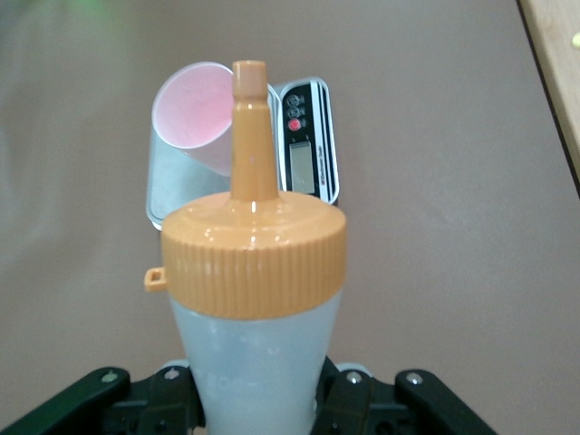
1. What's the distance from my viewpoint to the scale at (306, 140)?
356 mm.
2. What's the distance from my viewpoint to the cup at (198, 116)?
277 mm.
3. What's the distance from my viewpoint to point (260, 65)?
90 mm.
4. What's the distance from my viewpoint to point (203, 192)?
355 mm.
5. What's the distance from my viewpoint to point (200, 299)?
83 mm.
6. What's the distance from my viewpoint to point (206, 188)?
355 mm.
